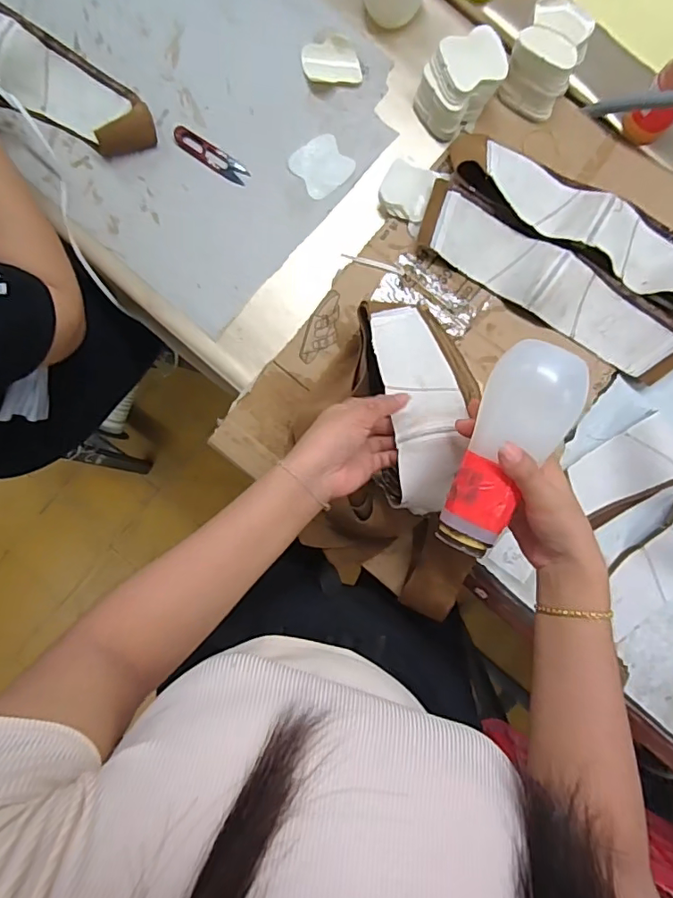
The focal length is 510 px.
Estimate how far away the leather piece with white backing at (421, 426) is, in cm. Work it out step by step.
Opposite edges: (419, 308), (406, 510)
Actual size ~ 20.1 cm
Apparent size = sqrt((419 - 406)**2 + (510 - 308)**2) = 202 px
Depth = focal length * actual size / apparent size = 510 * 20.1 / 202 = 50.7 cm
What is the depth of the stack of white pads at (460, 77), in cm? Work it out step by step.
Opposite edges: (493, 29), (426, 129)
Actual size ~ 13.8 cm
Apparent size = sqrt((493 - 426)**2 + (129 - 29)**2) = 120 px
Depth = focal length * actual size / apparent size = 510 * 13.8 / 120 = 58.6 cm
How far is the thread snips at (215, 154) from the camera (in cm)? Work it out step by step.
Opposite edges: (174, 129), (249, 177)
Actual size ~ 10.8 cm
Apparent size = sqrt((249 - 174)**2 + (177 - 129)**2) = 89 px
Depth = focal length * actual size / apparent size = 510 * 10.8 / 89 = 61.9 cm
